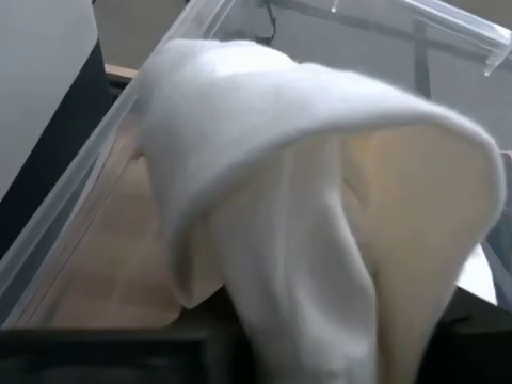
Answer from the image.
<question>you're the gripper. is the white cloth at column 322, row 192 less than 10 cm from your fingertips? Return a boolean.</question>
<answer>true</answer>
